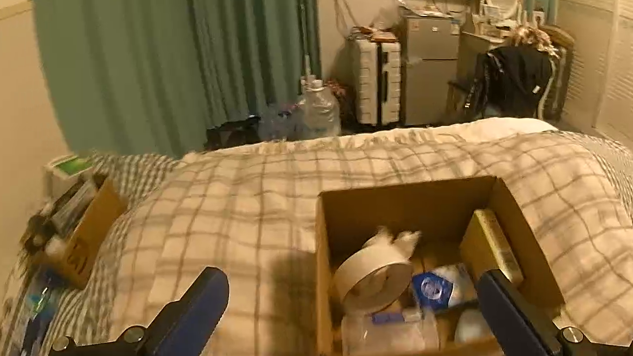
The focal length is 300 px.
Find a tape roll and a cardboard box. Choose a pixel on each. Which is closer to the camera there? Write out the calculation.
Tape roll: pixel (378, 272), depth ≈ 30.3 cm
Cardboard box: pixel (438, 208), depth ≈ 35.7 cm
Depths: 30.3 < 35.7
Answer: tape roll
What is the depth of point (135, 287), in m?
0.271
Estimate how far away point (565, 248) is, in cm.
32.2
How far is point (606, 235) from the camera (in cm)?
31.0
